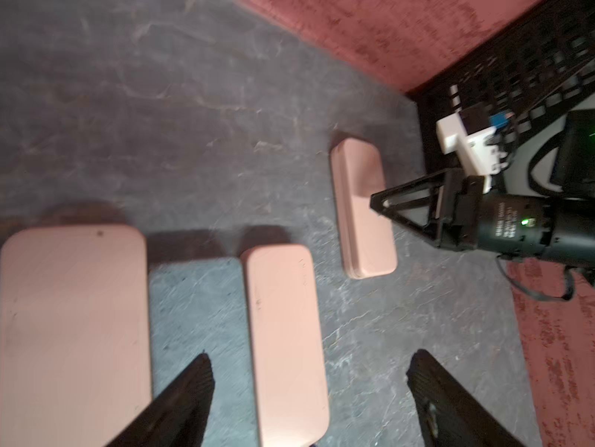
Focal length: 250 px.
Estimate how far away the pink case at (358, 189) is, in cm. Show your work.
True size: about 16.8 cm
Opposite edges: (350, 138), (372, 276)
Size in pixels = sqrt((372 - 350)^2 + (276 - 138)^2) = 140 px
Depth = focal length * true size / size in pixels = 250 * 16.8 / 140 = 30.0 cm
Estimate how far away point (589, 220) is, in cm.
20.9
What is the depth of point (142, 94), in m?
0.222
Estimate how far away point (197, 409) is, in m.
0.082
